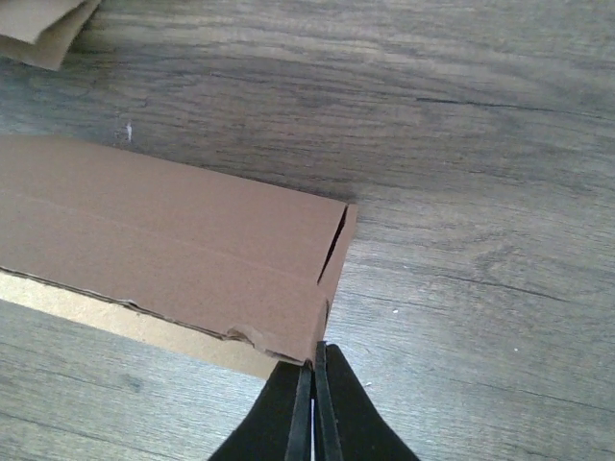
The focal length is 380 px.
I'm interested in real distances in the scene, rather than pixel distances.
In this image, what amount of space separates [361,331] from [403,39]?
180 mm

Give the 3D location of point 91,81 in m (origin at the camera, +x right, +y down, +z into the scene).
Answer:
(-0.148, -0.103, 0.256)

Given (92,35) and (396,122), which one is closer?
(396,122)

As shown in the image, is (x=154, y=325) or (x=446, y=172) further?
(x=446, y=172)

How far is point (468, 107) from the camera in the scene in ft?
0.719

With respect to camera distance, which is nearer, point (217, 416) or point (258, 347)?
point (258, 347)

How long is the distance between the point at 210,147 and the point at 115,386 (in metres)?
0.181

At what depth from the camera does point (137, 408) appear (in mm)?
261

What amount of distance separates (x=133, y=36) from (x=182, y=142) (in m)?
0.080

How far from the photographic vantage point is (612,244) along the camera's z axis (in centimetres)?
21.0

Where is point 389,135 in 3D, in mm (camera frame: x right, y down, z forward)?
(51, -57, 227)

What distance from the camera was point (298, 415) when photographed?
0.207 ft

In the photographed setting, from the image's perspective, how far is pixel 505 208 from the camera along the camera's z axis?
21.8cm

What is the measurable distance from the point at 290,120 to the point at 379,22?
79mm

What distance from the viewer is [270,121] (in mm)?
238

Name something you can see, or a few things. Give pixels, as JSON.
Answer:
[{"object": "box", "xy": [163, 240]}]

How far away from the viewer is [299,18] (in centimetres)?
23.2

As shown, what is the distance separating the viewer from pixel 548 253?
215 mm
